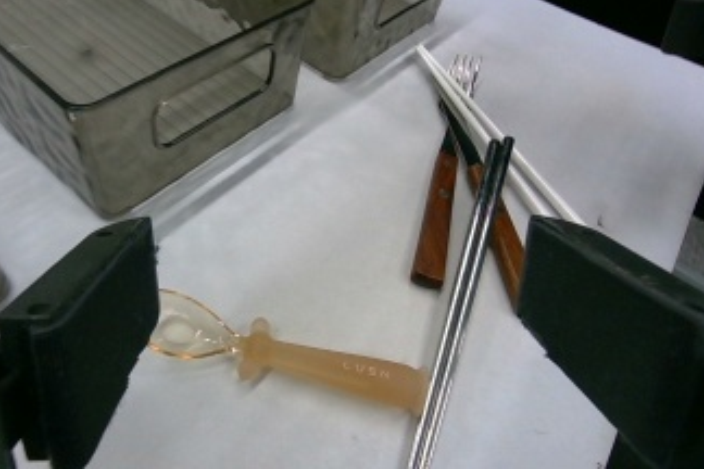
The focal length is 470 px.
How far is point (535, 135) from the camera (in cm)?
33.7
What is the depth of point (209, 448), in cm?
18.5
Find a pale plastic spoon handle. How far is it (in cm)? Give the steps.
Position in the image: (376, 378)
Edge pixels: (237, 346), (427, 384)
Size in the image = sqrt((427 - 237)**2 + (384 - 346)**2) = 194 px
Actual size ~ 8.2 cm
Distance from the camera = focal length * actual size / size in the image = 470 * 8.2 / 194 = 19.9 cm
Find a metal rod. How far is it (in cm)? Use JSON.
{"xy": [492, 187], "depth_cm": 27.5}
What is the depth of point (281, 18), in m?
0.246
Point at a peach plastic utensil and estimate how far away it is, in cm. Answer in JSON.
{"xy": [192, 335], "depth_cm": 21.1}
